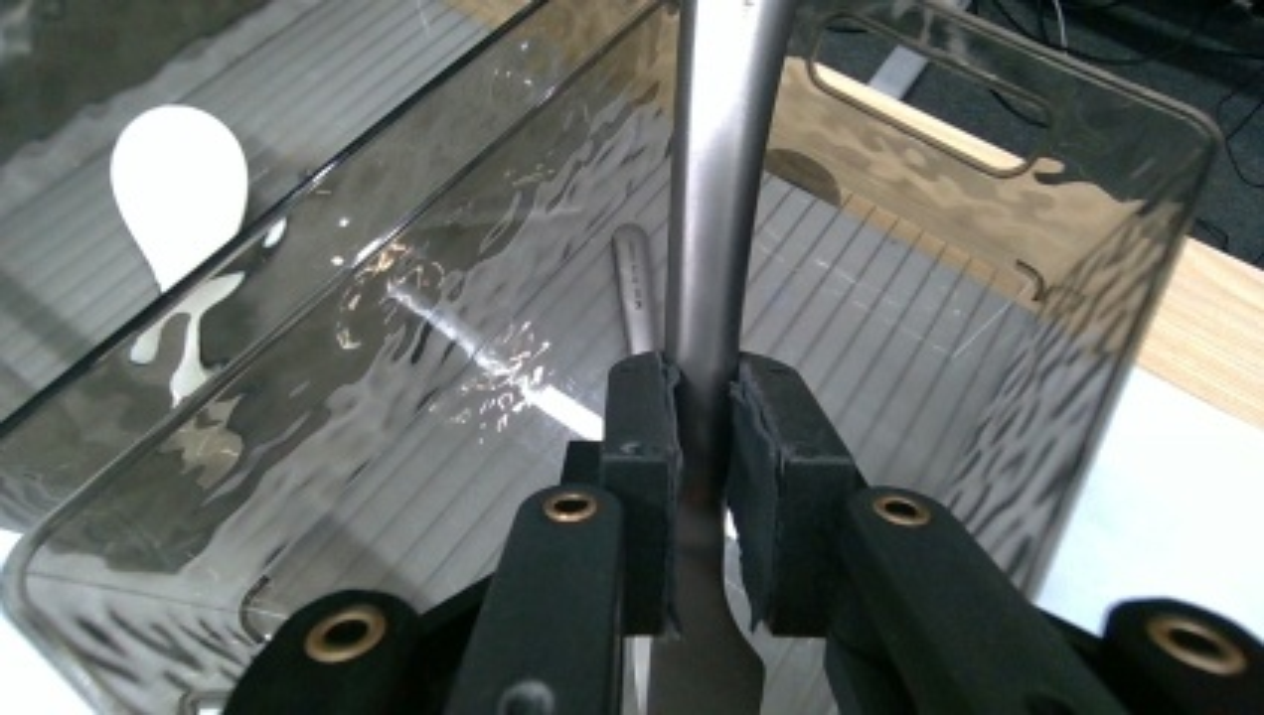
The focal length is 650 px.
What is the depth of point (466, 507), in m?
0.195
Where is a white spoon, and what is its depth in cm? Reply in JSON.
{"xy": [177, 162], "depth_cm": 22.4}
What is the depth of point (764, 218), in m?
0.250
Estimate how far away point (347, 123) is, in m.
0.263
